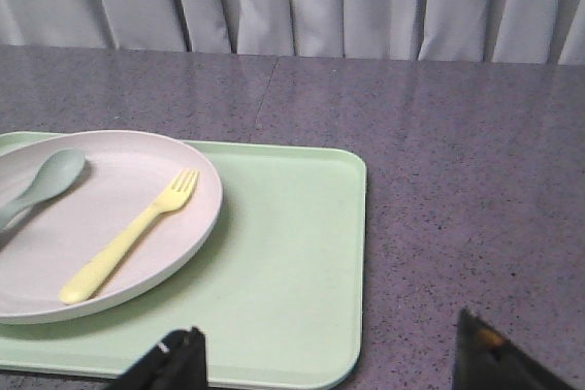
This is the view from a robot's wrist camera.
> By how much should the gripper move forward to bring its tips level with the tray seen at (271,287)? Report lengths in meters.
0.231 meters ahead.
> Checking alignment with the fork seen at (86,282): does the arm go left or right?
My answer: left.
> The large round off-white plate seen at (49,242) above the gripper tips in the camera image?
Yes.
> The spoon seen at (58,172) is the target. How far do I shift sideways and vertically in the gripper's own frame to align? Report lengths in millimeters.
To line the gripper up with the spoon seen at (58,172) in its own frame, it should move 232 millimeters to the left and 45 millimeters down.
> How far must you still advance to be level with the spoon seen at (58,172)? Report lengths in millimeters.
335 millimeters ahead.
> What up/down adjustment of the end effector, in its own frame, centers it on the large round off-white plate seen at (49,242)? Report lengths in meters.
The up/down offset of the large round off-white plate seen at (49,242) from the tool axis, in the gripper frame, is 0.084 meters down.
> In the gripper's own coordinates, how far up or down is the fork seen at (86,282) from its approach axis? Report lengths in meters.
In the gripper frame, the vertical correction needed to align with the fork seen at (86,282) is 0.093 meters down.
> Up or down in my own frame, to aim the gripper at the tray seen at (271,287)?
In the gripper's own frame, the vertical direction toward the tray seen at (271,287) is down.
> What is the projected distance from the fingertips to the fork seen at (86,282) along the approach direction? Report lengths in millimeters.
Around 221 millimeters to go.
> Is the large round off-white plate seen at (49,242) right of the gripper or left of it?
It's left for the large round off-white plate seen at (49,242).
